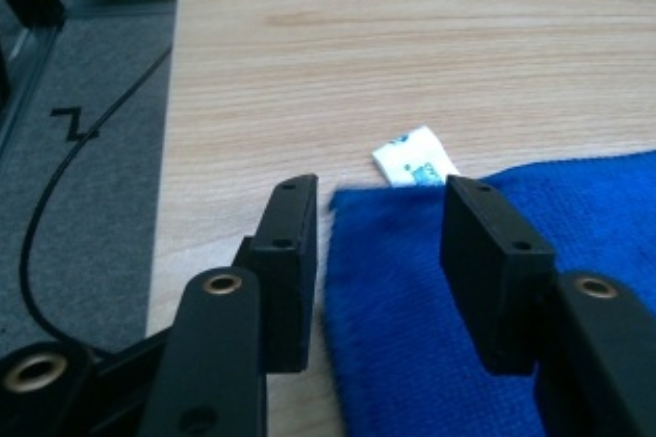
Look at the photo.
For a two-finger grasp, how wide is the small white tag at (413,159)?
2.1 centimeters
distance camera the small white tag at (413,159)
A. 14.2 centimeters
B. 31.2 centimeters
A. 14.2 centimeters
